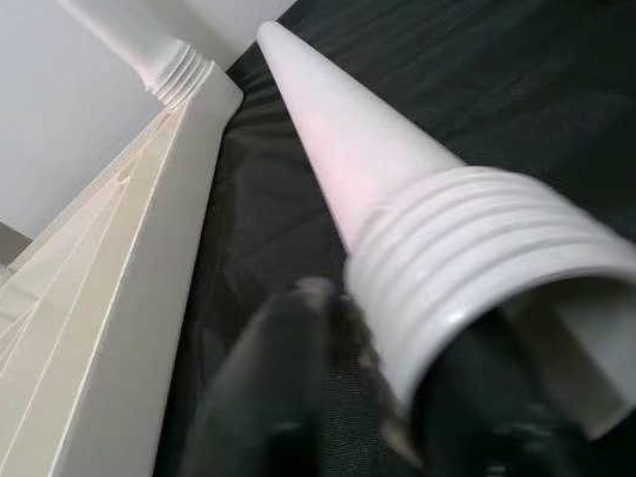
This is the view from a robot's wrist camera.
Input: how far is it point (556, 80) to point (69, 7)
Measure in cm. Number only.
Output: 37.7
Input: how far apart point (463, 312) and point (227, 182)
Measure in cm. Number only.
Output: 28.7
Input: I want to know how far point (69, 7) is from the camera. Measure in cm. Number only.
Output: 38.3
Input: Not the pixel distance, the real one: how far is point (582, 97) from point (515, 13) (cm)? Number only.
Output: 8.0
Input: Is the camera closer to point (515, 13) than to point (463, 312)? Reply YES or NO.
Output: NO
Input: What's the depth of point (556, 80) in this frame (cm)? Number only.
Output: 16.1
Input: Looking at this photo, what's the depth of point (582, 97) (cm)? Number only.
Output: 14.7
